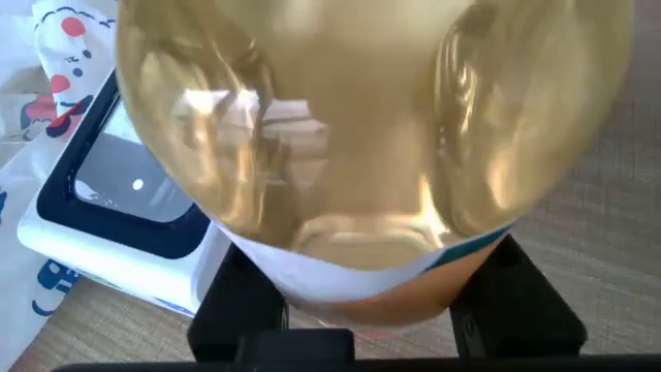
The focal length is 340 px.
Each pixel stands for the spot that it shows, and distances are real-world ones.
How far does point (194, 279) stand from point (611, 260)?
16.5cm

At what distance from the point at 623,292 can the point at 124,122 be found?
21.9 centimetres

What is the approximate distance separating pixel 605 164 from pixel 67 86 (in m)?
0.28

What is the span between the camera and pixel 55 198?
13.3 centimetres

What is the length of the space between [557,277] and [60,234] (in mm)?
201

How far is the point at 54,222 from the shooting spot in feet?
0.43

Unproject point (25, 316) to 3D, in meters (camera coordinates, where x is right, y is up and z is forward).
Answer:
(-0.134, -0.058, 0.148)

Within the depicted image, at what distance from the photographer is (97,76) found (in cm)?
18.1

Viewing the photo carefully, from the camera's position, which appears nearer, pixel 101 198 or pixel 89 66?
pixel 101 198

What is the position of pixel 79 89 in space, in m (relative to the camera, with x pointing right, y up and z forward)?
(-0.131, 0.051, 0.176)

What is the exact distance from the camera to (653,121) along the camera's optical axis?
6.53 inches

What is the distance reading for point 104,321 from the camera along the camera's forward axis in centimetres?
16.4

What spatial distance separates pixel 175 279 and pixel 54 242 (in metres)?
0.06

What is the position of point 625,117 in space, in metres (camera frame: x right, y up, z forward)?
(0.152, 0.035, 0.170)

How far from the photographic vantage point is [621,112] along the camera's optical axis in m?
0.17

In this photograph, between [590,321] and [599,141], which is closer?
[590,321]

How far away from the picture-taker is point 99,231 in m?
0.12

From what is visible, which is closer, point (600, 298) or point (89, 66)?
point (600, 298)

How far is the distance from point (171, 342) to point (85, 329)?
0.159ft

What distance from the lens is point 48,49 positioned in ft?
0.61

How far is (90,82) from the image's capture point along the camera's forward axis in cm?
17.8
